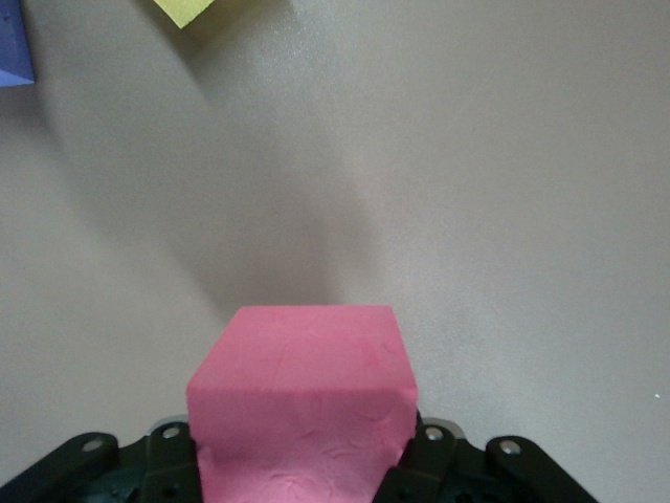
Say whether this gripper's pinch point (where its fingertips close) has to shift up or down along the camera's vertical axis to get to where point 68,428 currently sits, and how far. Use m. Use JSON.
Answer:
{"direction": "down", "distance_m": 0.039}

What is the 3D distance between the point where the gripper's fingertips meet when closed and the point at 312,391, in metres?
0.07

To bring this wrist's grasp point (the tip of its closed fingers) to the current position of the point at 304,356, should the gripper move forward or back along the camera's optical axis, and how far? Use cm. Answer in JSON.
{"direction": "back", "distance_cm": 4.3}

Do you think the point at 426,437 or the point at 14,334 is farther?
the point at 14,334

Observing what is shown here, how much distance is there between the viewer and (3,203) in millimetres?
217

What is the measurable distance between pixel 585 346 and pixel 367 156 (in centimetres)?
16.3

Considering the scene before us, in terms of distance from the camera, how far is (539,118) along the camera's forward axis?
211mm

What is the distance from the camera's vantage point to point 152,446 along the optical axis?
4.20 inches

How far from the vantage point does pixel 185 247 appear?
0.725 feet

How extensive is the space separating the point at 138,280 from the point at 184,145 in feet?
0.26

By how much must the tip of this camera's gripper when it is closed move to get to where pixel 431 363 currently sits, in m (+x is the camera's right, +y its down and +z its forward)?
(0.064, -0.001, 0.066)

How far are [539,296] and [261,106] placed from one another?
7.19 inches

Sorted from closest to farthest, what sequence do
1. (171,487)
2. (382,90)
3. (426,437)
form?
(171,487) < (426,437) < (382,90)

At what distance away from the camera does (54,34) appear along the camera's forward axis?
205mm

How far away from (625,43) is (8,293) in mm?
356

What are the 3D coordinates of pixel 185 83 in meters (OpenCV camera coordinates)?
(-0.079, -0.089, 0.208)

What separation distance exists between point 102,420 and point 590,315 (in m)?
0.29

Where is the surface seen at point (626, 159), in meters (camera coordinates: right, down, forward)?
(0.153, -0.051, 0.214)

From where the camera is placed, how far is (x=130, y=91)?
209mm

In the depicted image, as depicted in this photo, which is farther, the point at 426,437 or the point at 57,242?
the point at 57,242

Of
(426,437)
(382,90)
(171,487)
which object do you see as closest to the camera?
(171,487)

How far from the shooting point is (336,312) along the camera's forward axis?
0.16 m

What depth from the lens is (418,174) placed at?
0.21m

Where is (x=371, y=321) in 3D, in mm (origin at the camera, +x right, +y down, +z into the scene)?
(12, 24, 148)

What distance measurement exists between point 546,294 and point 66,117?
27.6 centimetres

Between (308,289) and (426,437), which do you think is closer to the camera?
(426,437)

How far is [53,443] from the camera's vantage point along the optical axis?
0.24 meters
